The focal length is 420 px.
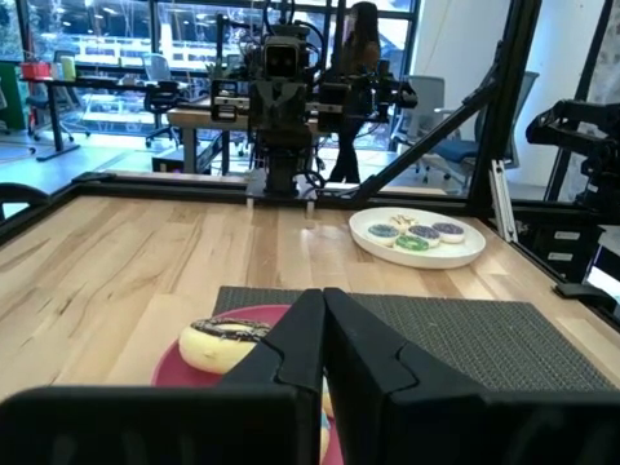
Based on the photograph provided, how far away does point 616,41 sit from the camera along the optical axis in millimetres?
3353

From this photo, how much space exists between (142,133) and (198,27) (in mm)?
1090

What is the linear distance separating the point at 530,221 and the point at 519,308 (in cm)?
38.3

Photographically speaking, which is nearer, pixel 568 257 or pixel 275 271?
pixel 275 271

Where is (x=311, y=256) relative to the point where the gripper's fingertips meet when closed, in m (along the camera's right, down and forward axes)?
(-0.002, 0.012, 0.461)

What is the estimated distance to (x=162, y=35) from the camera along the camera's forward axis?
3.584 metres

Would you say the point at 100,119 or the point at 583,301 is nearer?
the point at 583,301

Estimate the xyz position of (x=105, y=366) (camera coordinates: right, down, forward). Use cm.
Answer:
(-16.9, 11.0, 33.2)

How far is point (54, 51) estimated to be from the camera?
3.574m

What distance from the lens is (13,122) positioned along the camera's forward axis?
13.074ft

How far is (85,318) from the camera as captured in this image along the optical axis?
39.0 cm

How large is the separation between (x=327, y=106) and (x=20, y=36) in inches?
176.65

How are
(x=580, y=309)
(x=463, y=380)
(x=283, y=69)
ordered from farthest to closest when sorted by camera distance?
1. (x=283, y=69)
2. (x=580, y=309)
3. (x=463, y=380)

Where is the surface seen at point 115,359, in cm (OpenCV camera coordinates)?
(-16.4, 10.7, 34.2)

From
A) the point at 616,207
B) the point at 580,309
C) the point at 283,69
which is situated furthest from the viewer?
the point at 616,207

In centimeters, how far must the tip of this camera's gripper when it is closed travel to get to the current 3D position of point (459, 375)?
4.9

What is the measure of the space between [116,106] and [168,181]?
354.4 centimetres

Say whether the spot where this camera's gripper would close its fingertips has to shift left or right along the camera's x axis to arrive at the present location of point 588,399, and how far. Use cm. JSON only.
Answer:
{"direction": "right", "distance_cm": 1.9}

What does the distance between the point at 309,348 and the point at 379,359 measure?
0.039 ft

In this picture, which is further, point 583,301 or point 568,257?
point 568,257

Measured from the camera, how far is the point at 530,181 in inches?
161.00

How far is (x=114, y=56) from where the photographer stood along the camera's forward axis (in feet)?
11.829

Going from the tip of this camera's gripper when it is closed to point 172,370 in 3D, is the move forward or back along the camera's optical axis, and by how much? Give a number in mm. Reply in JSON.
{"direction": "forward", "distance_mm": 196}

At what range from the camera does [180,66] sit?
366.9 centimetres

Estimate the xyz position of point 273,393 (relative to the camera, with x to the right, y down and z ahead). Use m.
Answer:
(-0.003, 0.013, 0.035)

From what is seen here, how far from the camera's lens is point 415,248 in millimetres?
588

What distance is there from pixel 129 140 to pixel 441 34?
3140 mm
